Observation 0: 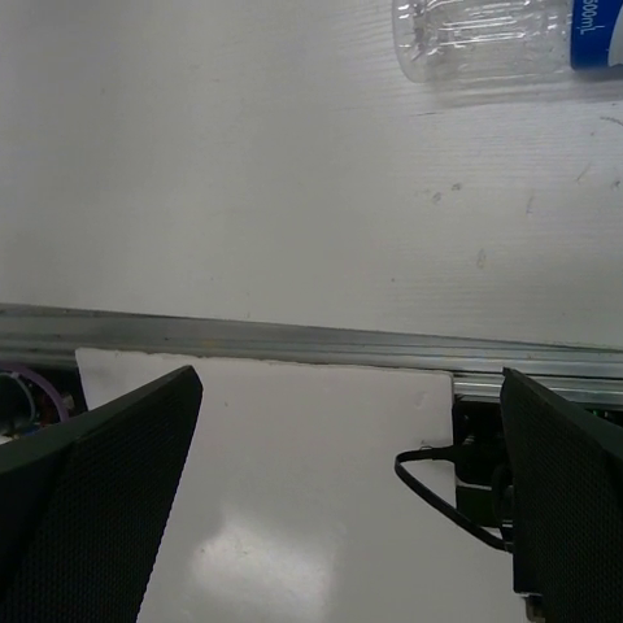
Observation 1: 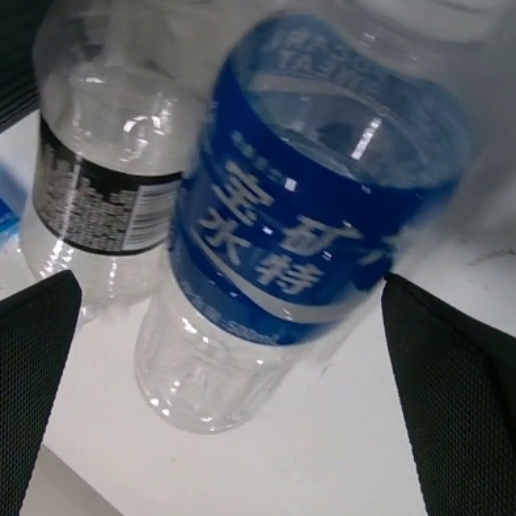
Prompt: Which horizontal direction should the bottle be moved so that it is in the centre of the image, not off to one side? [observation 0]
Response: left

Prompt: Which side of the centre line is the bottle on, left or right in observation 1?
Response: right

